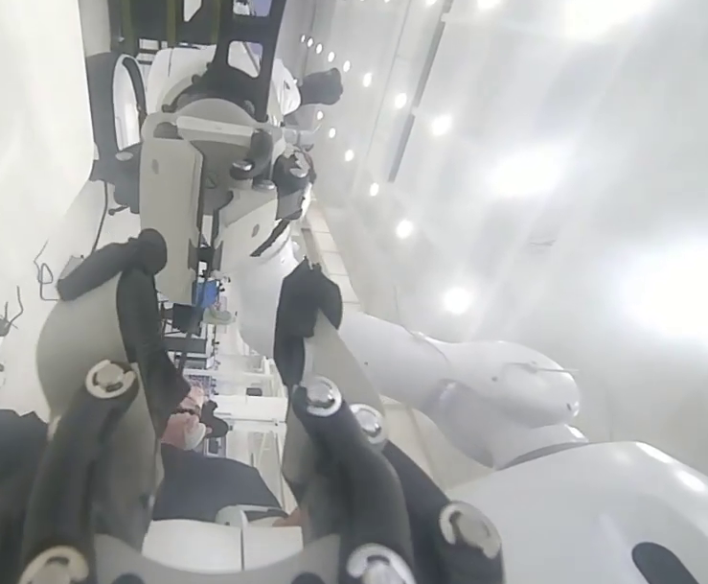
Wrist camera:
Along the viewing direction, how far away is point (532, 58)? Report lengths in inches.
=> 198.4in.
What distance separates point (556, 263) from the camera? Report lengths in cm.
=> 486.8cm.
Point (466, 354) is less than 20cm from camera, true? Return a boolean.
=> False
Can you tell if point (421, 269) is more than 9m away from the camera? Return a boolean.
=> False
